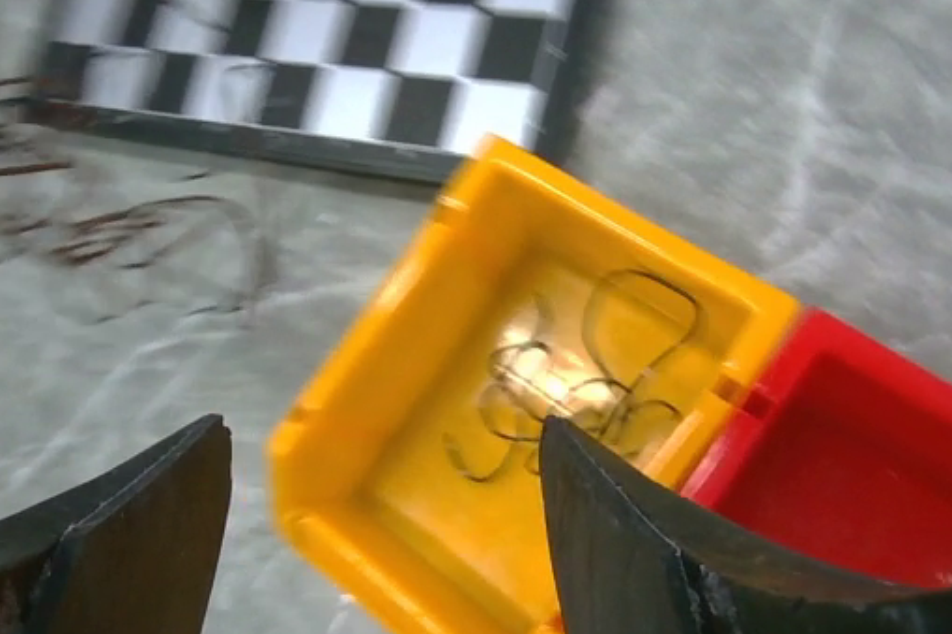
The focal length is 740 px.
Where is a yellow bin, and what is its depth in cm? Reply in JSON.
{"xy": [535, 302], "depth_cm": 32.6}
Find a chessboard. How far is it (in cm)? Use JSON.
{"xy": [393, 30], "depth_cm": 35.3}
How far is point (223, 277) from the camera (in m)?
0.381
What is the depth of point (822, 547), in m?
0.274
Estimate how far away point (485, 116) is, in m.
0.330
